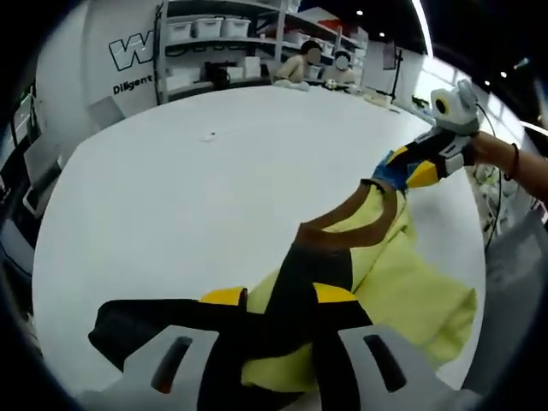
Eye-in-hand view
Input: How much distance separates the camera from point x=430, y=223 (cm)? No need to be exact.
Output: roughly 21 centimetres
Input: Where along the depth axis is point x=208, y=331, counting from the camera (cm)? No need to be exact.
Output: roughly 6 centimetres
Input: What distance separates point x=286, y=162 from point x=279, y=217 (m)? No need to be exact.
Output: roughly 0.12 metres
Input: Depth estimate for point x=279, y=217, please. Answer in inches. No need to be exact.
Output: roughly 8 inches
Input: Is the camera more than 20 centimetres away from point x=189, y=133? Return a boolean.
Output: true
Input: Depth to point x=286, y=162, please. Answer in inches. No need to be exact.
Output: roughly 11 inches
